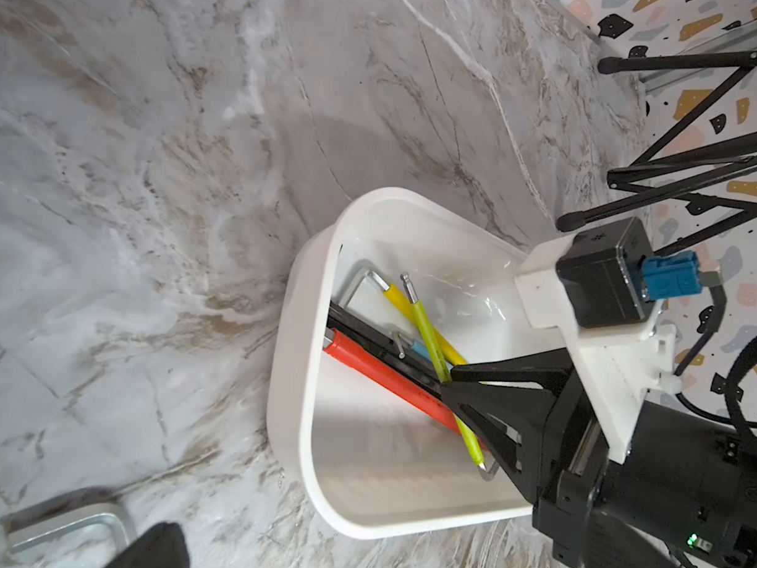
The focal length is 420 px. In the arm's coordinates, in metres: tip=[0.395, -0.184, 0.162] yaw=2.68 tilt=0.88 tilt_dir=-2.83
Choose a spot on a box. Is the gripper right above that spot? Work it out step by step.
Box: at (294, 408)
Going straight down, the gripper lands at: (193, 439)
Offset right in the image ≈ 0.024 m
Offset up in the image ≈ 0.017 m
Image right, in the arm's axes = (cos(yaw), sin(yaw)) = (cos(2.68), sin(2.68)) = (-0.895, 0.445)
Image up, in the arm's axes = (-sin(yaw), cos(yaw)) = (-0.445, -0.895)
Move = offset right × image right + offset up × image up = 0.024 × (-0.895, 0.445) + 0.017 × (-0.445, -0.895) = (-0.029, -0.005) m
Goal = tip + move = (0.395, -0.184) + (-0.029, -0.005) = (0.366, -0.189) m
Distance to move = √((-0.029)² + (-0.005)²) = 0.029 m
Lined up (within 0.02 m)? 0.029 ≥ 0.02, so no
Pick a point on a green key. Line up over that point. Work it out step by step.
Green key: at (440, 362)
Going straight down, the gripper lands at: (193, 439)
Offset right in the image ≈ 0.152 m
Offset up in the image ≈ 0.032 m
Image right, in the arm's axes = (cos(yaw), sin(yaw)) = (cos(2.68), sin(2.68)) = (-0.895, 0.445)
Image up, in the arm's axes = (-sin(yaw), cos(yaw)) = (-0.445, -0.895)
Move = offset right × image right + offset up × image up = 0.152 × (-0.895, 0.445) + 0.032 × (-0.445, -0.895) = (-0.150, 0.039) m
Goal = tip + move = (0.395, -0.184) + (-0.150, 0.039) = (0.245, -0.145) m
Distance to move = √((-0.150)² + 0.039²) = 0.155 m
Already lined up (within 0.02 m)? 0.155 ≥ 0.02, so no
